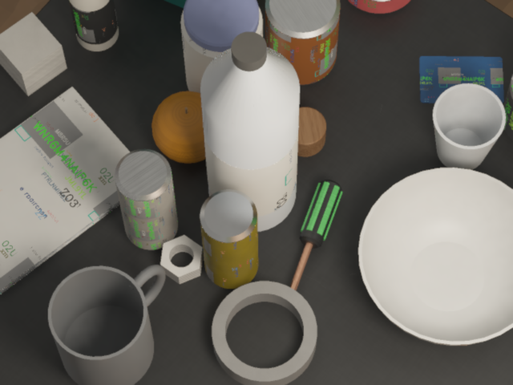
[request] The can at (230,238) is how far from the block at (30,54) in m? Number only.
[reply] 0.32
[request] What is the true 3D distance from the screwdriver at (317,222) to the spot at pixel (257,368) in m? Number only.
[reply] 0.16
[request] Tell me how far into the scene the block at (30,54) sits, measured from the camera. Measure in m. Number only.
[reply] 1.75
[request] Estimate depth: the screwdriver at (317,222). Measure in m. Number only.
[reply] 1.71
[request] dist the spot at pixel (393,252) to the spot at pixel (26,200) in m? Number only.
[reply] 0.37
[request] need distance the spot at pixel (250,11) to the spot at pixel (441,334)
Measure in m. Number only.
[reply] 0.36
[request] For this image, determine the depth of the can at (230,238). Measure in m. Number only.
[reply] 1.58
